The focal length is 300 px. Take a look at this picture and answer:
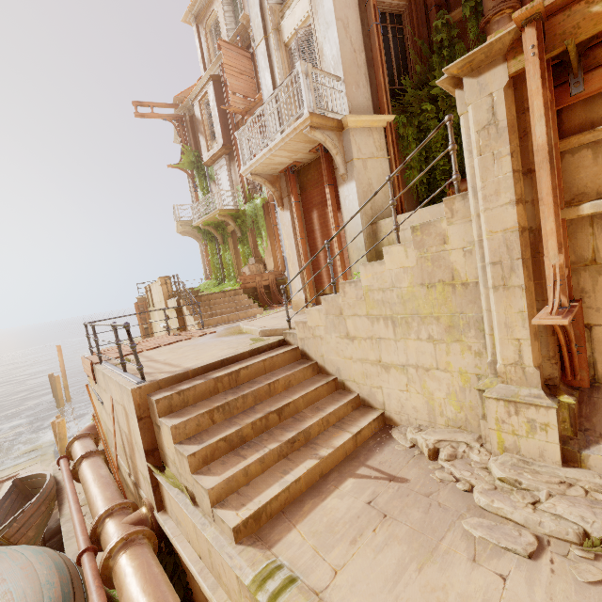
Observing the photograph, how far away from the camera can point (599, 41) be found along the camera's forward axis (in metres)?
2.73

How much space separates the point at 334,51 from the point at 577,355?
798cm

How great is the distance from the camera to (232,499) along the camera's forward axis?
351cm

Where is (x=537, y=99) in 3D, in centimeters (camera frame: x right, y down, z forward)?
(211, -180, 269)

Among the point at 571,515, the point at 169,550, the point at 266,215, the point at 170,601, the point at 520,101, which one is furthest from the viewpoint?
the point at 266,215

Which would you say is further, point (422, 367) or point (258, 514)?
point (422, 367)

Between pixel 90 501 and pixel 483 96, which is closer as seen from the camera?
pixel 483 96

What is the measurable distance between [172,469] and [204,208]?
723 inches

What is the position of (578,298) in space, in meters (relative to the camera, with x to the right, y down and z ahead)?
(2.87, -0.02, 3.11)

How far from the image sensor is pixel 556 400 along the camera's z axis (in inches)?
121

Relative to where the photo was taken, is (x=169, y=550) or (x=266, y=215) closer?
(x=169, y=550)

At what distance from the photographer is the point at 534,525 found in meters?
2.76

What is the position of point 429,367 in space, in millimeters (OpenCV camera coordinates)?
(1838, 949, 4309)

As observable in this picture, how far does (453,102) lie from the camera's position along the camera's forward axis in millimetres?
7297

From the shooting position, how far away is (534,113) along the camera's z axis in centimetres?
272

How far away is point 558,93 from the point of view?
2.93m

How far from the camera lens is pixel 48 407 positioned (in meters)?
29.0

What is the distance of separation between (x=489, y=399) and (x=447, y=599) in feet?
6.28

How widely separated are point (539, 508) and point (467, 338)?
1804 millimetres

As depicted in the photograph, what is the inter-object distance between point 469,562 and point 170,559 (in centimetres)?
433

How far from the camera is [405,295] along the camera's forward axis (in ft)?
14.4

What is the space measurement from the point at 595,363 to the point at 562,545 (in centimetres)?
173

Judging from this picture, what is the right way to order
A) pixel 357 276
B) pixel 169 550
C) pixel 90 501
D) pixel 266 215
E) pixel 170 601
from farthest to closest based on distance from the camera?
pixel 266 215 > pixel 357 276 > pixel 90 501 > pixel 169 550 > pixel 170 601
